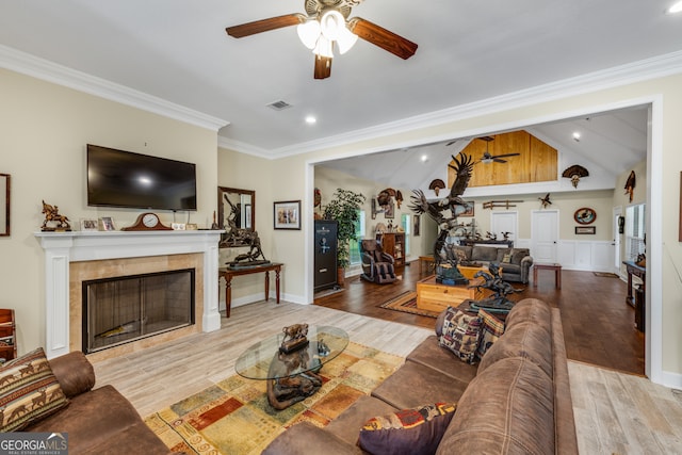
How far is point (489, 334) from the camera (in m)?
2.018
